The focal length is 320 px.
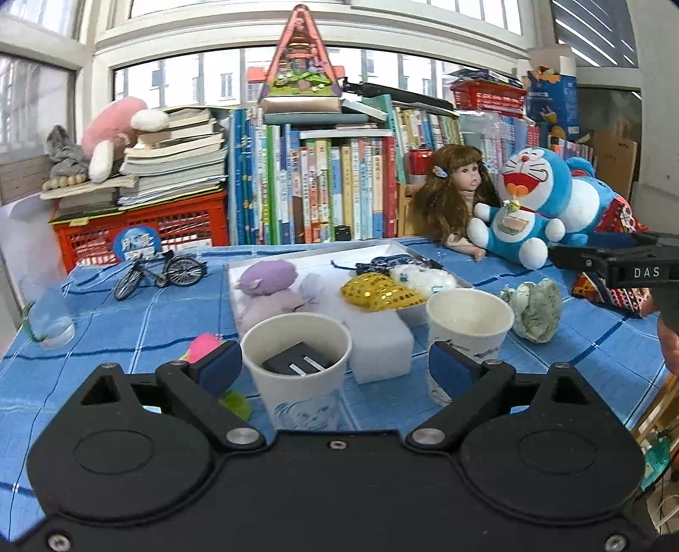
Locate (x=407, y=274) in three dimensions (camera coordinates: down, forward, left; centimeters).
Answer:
(0.9, 41.4, -9.2)

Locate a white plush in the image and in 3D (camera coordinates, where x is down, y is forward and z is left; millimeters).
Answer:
[419,276], at (12, 408, -108)

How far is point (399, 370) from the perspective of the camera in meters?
0.288

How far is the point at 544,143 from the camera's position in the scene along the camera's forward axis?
754mm

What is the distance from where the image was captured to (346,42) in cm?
69.3

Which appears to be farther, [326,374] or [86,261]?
[86,261]

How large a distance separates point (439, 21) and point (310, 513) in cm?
103.0

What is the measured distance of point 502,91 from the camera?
69.7cm

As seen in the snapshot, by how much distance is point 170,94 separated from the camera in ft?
2.362

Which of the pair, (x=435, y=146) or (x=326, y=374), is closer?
(x=326, y=374)

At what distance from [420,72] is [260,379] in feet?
3.380

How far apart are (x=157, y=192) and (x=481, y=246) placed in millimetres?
627

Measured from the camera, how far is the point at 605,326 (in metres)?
0.340

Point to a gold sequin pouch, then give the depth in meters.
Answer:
(377,291), 0.394 meters

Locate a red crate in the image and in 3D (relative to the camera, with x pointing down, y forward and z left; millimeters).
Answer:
[169,224], at (-81, 538, 318)

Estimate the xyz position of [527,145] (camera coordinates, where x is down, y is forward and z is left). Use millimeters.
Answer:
(-358, 758, -556)

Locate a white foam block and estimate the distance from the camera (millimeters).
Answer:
[377, 339], 278 millimeters

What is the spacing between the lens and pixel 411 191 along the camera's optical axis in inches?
27.49

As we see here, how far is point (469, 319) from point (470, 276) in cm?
26.3

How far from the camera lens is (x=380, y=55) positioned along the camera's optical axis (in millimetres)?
819

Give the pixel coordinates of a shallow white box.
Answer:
(326, 277)

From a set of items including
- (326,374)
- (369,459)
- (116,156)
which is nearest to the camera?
(369,459)

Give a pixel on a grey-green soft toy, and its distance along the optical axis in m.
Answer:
(534, 309), 0.333 m
